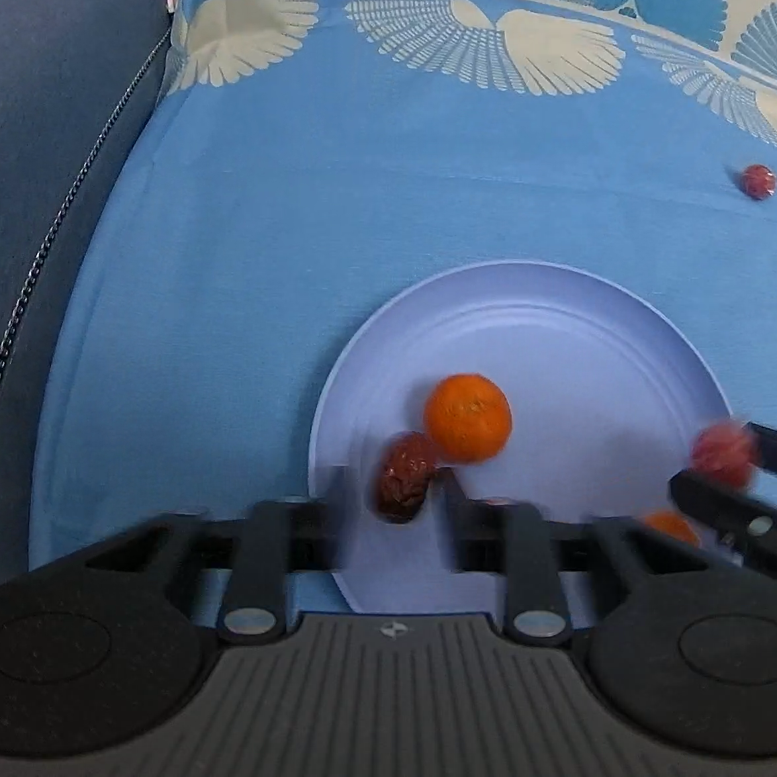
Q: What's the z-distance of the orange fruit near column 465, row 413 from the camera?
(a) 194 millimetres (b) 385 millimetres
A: a
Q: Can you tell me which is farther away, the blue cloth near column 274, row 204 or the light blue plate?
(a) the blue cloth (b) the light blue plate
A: a
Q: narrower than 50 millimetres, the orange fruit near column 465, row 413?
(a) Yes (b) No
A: a
